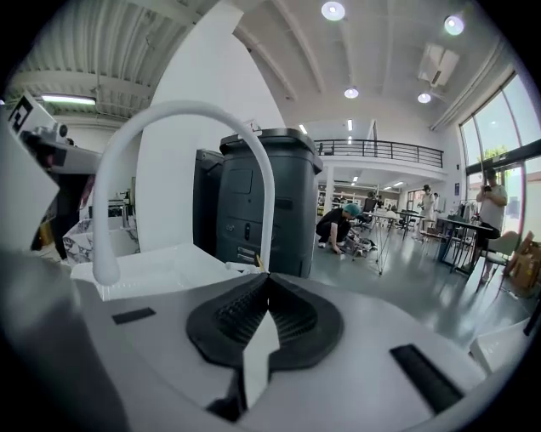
[request] Is the grey floor at column 347, row 275 more distant from the camera than 3 ft?
[1] Yes [2] No
[reply] [1]
[request] Could you check which is nearer to the camera, the grey bulk at column 259, row 203 or the point at column 343, row 266?
[1] the grey bulk at column 259, row 203 [2] the point at column 343, row 266
[reply] [1]
[request] Let me know whether the point at column 304, row 221 is farther from the camera than 1.1 ft.
[1] No [2] Yes
[reply] [2]
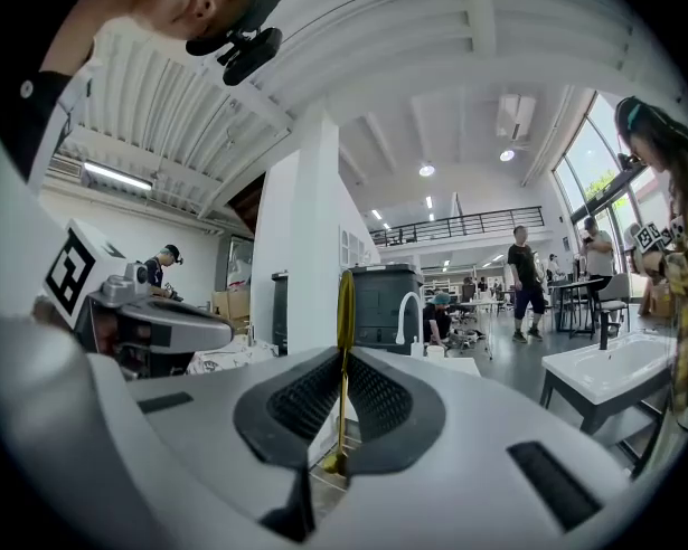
[request] Is the point at column 427, row 124 more distant from the camera than 6 ft?
[1] No [2] Yes
[reply] [2]
[request] Could you check which is nearer to the camera, the point at column 398, row 169 or the point at column 203, row 295?
[1] the point at column 398, row 169 [2] the point at column 203, row 295
[reply] [2]
[request] Let me know whether the point at column 483, row 154 is farther from the camera than 27 ft.
[1] No [2] Yes
[reply] [1]
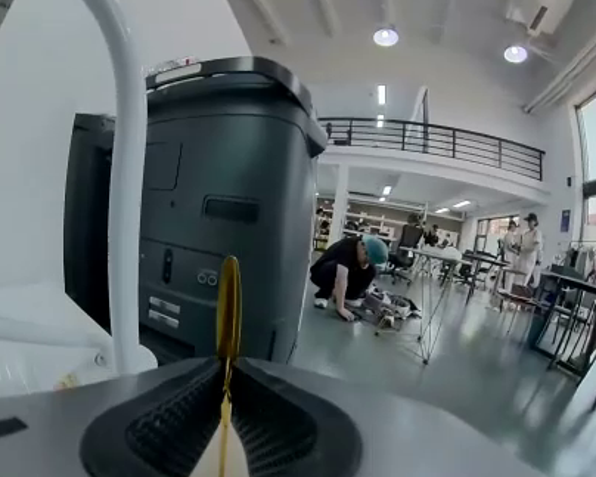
[request] Is the point at column 255, row 104 more distant from the camera than 2.5 ft?
[1] No [2] Yes
[reply] [1]
[request] Could you check which is nearer to the camera, the point at column 163, row 95 or the point at column 369, row 77?
[1] the point at column 163, row 95 [2] the point at column 369, row 77
[reply] [1]
[request] Let me know whether the point at column 416, row 138 is farther from the camera than 40 ft.
[1] Yes [2] No
[reply] [2]
